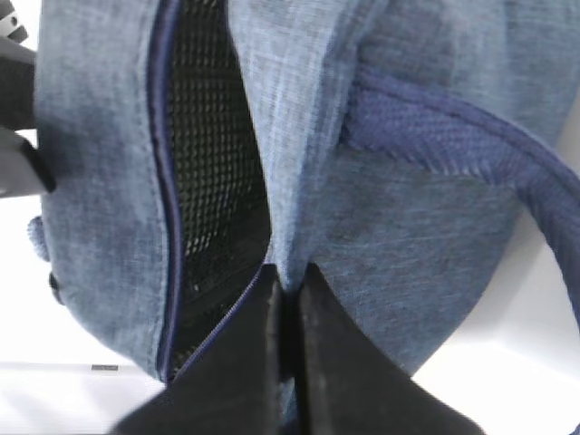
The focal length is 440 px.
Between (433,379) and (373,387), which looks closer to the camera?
(373,387)

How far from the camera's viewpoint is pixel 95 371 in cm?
81.3

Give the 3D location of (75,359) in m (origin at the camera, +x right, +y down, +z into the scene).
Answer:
(-0.384, 0.280, 0.796)

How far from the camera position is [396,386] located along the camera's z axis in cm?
6.7

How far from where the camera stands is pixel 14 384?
2.625 ft

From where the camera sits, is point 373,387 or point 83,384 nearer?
point 373,387

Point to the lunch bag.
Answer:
(381, 218)

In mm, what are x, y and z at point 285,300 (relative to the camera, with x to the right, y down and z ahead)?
(-1, 23, 103)

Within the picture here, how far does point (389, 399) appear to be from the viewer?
6.3 cm

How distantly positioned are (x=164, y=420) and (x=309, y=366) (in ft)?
0.08

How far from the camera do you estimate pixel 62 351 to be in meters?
0.78

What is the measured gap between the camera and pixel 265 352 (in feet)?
0.25

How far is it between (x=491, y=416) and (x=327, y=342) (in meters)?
0.21

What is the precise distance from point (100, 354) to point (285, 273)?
81.6 cm

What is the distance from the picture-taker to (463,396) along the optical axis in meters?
0.26

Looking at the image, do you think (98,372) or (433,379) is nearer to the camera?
(433,379)

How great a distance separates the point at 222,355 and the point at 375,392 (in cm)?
2.7

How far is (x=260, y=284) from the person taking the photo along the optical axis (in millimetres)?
103
